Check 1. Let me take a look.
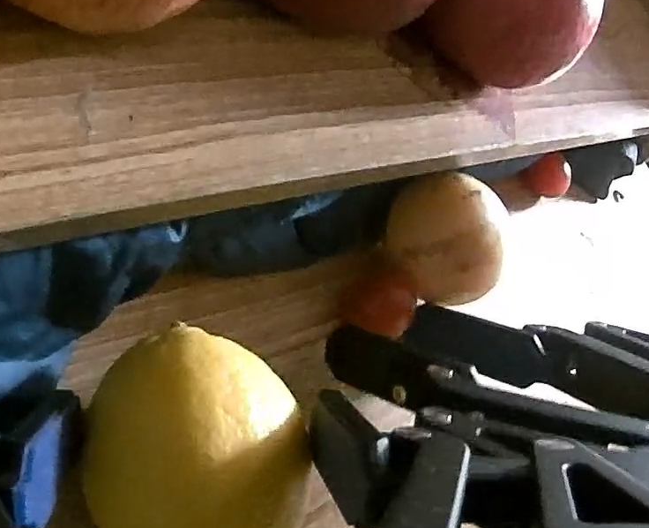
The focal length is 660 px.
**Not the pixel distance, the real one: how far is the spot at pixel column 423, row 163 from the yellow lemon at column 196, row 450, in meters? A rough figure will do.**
0.11 meters

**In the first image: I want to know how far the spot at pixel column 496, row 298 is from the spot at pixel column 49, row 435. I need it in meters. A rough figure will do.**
0.21 meters

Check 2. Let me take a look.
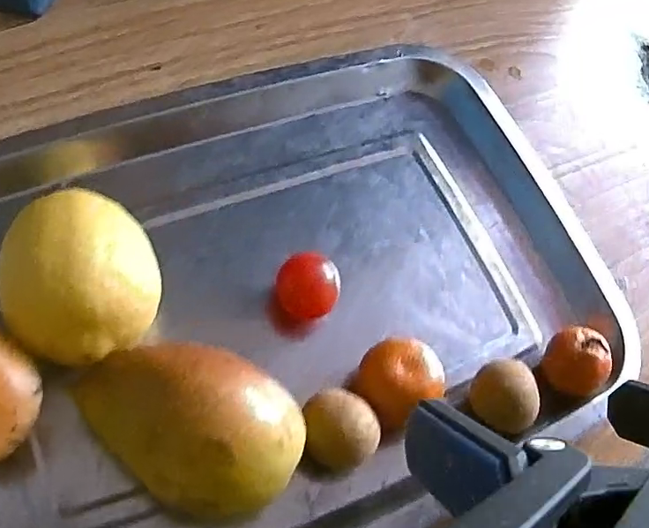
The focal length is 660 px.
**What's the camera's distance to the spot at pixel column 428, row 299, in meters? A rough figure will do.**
0.28 meters

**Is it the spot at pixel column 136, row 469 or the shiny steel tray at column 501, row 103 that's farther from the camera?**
The shiny steel tray at column 501, row 103

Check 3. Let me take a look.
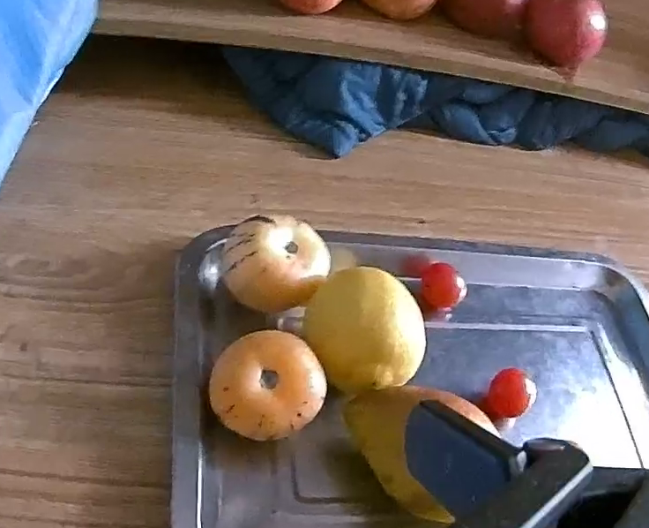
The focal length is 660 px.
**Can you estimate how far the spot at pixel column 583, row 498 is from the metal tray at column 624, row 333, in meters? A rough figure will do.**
0.35 meters

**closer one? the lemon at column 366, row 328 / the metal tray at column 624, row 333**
The lemon

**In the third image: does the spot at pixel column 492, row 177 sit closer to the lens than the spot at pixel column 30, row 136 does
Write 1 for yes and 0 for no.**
0

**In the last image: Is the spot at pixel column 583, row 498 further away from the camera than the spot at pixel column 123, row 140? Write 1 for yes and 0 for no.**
0

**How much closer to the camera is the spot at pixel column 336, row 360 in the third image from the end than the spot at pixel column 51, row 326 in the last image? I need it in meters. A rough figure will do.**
0.11 meters

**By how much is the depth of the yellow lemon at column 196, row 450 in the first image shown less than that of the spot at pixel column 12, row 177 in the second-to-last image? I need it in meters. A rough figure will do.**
0.12 meters

